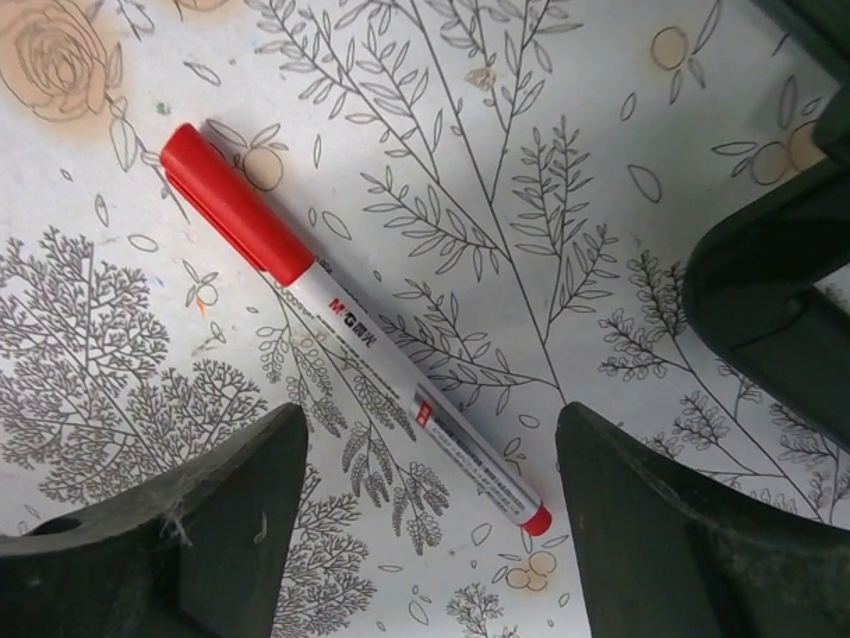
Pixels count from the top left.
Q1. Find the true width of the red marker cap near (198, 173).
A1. 1.3 centimeters.

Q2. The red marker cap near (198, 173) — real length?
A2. 4.1 centimeters.

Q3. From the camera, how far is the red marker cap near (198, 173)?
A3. 13.6 centimeters.

